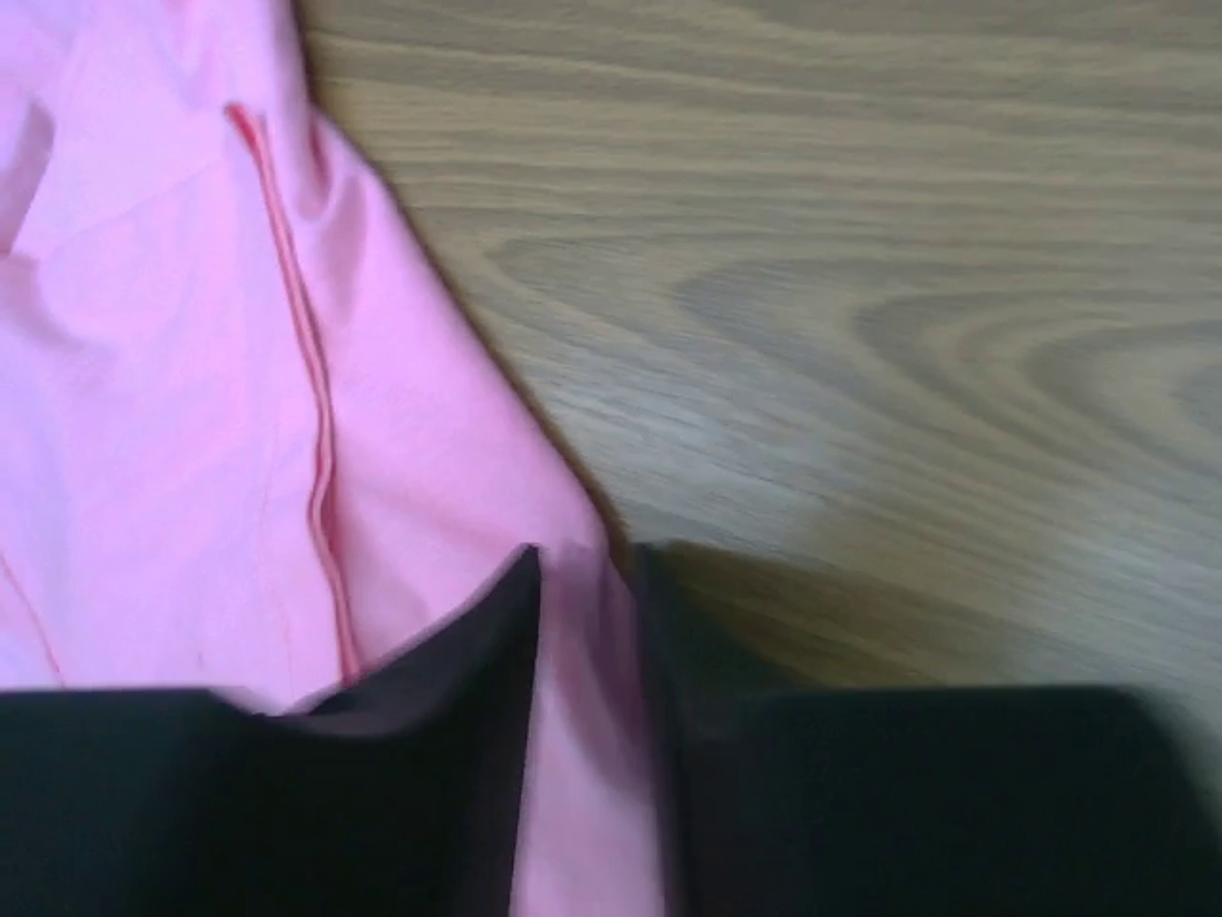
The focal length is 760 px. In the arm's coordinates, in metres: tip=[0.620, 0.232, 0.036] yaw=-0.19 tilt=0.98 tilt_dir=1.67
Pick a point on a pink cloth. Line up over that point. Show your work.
Pink cloth: at (273, 463)
Where the gripper would land: (593, 560)
Offset right in the image ≈ -0.084 m
Offset up in the image ≈ 0.023 m
Image right, in the arm's axes = (cos(yaw), sin(yaw)) = (cos(-0.19), sin(-0.19)) = (0.982, -0.189)
Image up, in the arm's axes = (-sin(yaw), cos(yaw)) = (0.189, 0.982)
Move = offset right × image right + offset up × image up = -0.084 × (0.982, -0.189) + 0.023 × (0.189, 0.982) = (-0.078, 0.038) m
Goal = tip + move = (0.620, 0.232) + (-0.078, 0.038) = (0.542, 0.270) m
Length of the move = √((-0.078)² + 0.038²) = 0.087 m
Lined up already (within 0.02 m)? 0.087 ≥ 0.02, so no
